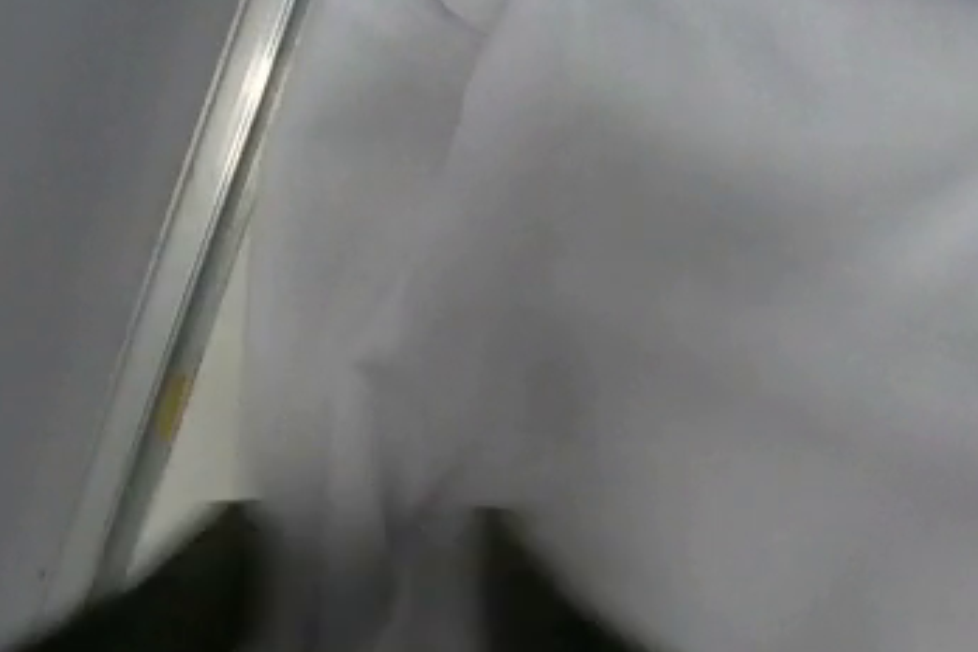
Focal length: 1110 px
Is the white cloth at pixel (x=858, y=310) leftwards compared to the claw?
no

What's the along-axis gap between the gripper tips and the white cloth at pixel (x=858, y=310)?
approximately 2.6 centimetres

